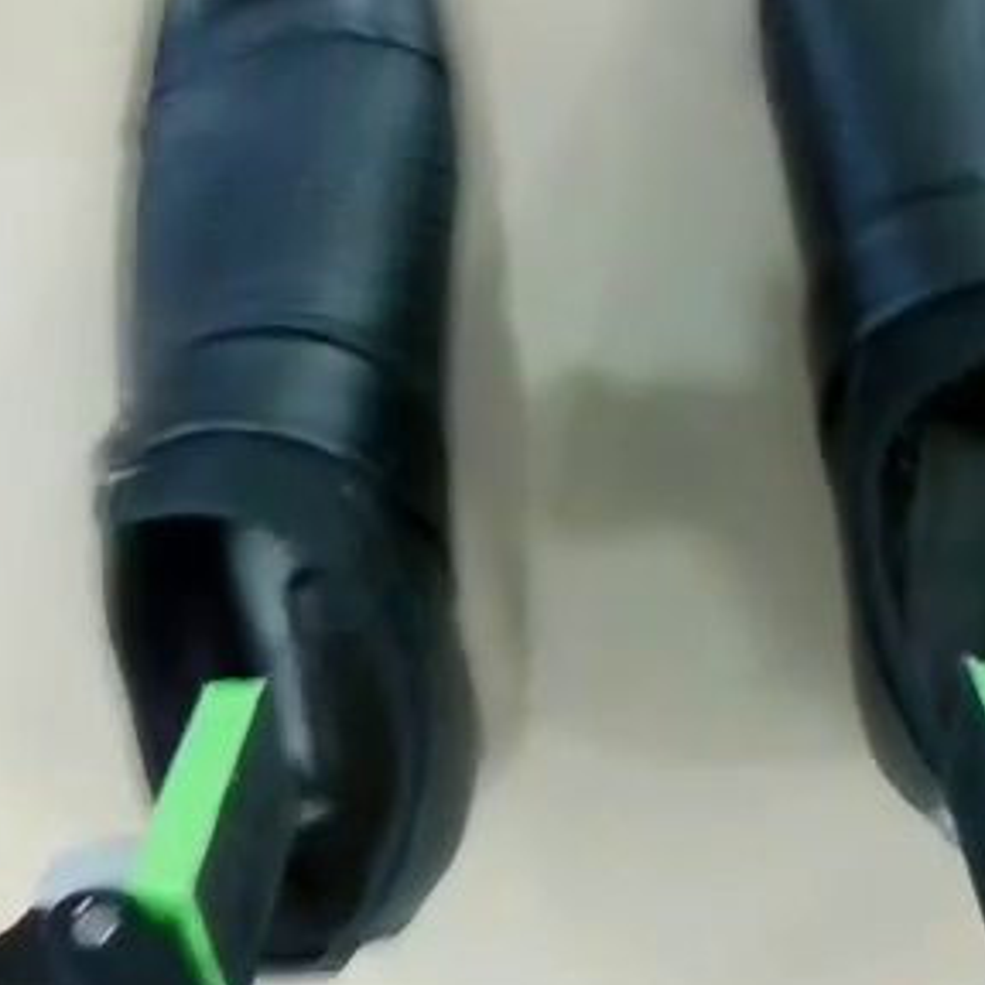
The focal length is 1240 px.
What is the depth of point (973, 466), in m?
0.236
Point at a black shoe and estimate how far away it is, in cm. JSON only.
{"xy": [278, 477], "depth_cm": 22.7}
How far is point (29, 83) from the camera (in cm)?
32.1
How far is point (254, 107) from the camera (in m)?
0.272
